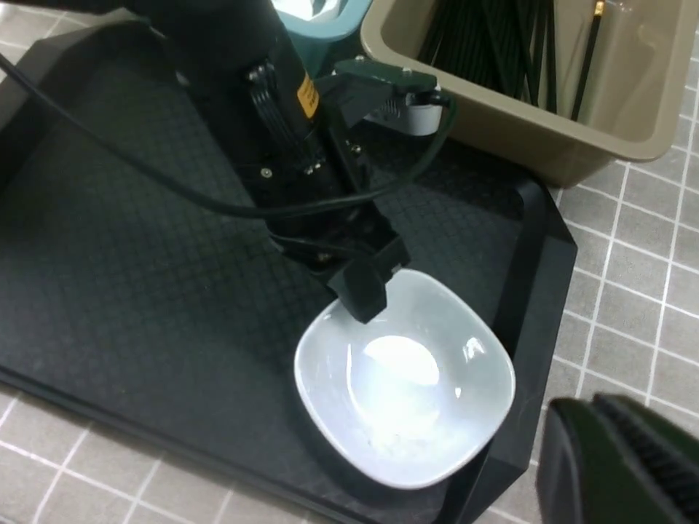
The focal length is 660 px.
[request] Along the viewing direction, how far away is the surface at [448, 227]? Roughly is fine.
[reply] about 48 centimetres
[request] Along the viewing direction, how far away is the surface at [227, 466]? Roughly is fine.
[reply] about 39 centimetres
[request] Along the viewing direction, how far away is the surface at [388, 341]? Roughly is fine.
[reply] about 44 centimetres
